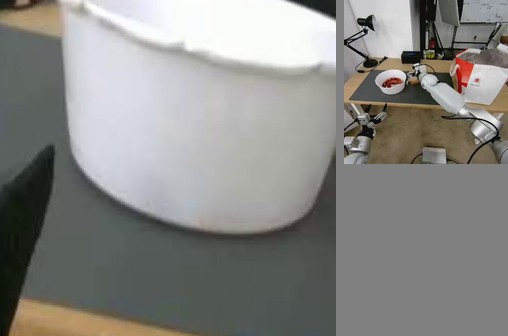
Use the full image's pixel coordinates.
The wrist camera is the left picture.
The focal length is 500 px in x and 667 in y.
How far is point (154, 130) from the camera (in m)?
0.294
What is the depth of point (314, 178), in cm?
34.8
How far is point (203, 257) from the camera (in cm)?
31.2
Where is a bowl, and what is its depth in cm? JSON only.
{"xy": [205, 116], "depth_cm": 28.7}
